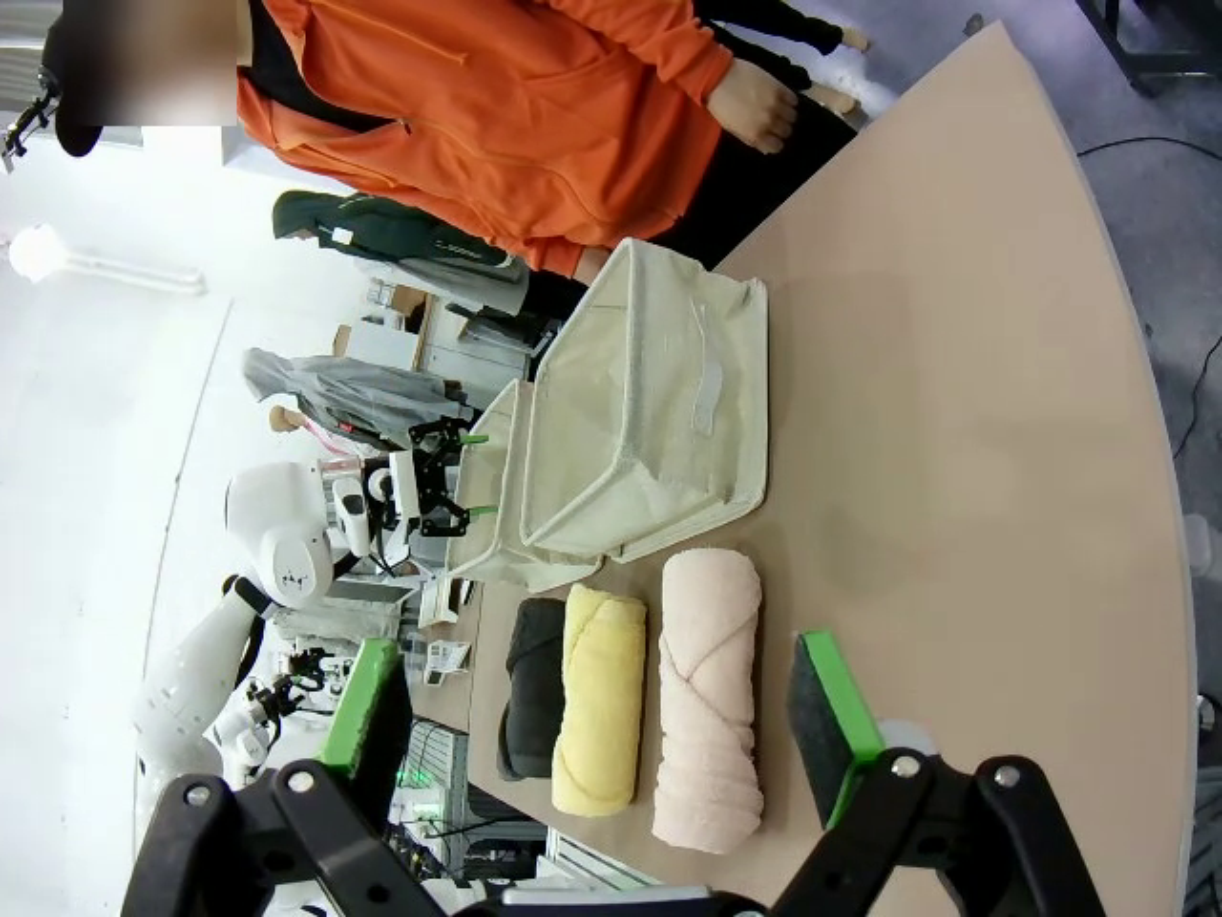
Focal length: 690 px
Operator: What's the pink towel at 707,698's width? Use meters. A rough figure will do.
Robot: Something like 0.07 meters.
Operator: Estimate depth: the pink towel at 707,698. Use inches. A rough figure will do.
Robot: Roughly 18 inches from the viewpoint.
